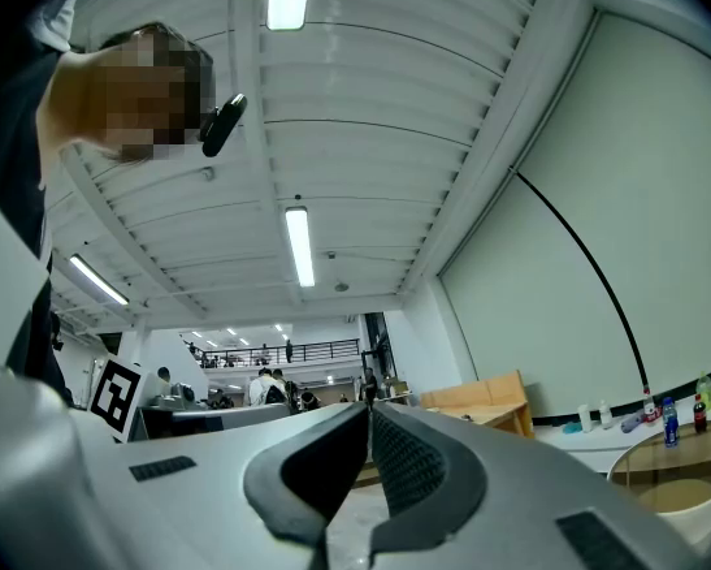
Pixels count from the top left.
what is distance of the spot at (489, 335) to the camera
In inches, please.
72

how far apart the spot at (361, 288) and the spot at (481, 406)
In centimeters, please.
254

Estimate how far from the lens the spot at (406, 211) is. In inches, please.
85

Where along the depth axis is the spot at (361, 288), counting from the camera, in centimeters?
344

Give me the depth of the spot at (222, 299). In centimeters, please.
303

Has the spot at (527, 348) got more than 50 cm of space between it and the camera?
yes

